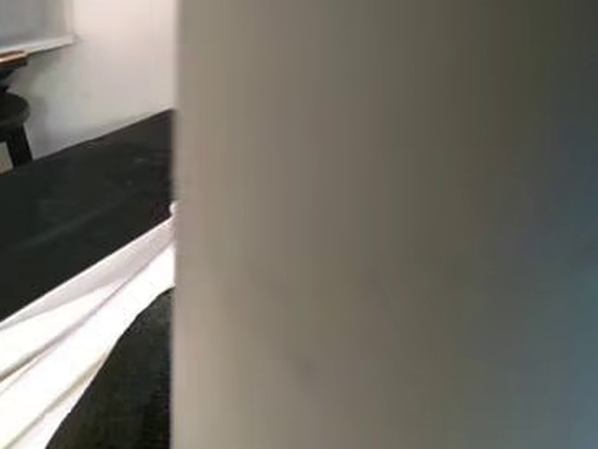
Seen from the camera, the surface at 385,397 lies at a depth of 6.0 centimetres.
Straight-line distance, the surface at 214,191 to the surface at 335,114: 1.3 centimetres.
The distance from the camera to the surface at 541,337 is 5.7 centimetres.
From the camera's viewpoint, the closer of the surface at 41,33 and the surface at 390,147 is the surface at 390,147.
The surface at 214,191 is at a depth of 6.0 centimetres.
